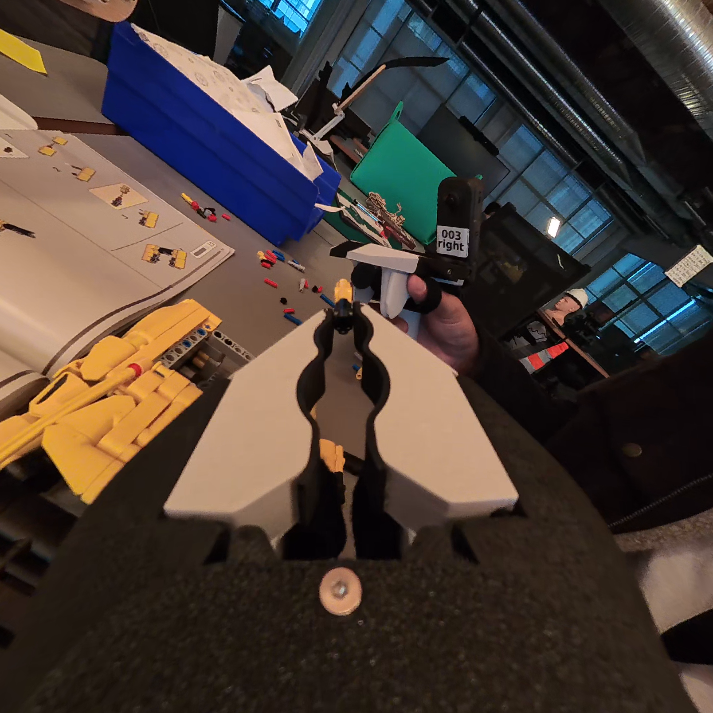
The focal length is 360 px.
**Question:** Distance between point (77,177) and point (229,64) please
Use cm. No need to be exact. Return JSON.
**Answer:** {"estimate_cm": 612}

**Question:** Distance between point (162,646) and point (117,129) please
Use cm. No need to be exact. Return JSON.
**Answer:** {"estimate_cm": 56}

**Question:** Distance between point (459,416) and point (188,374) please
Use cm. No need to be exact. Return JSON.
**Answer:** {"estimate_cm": 19}

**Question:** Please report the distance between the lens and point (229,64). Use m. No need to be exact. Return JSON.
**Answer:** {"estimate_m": 4.76}

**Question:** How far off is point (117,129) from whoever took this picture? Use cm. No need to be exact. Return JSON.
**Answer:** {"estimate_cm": 42}

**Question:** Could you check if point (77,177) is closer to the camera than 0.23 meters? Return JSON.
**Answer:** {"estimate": false}

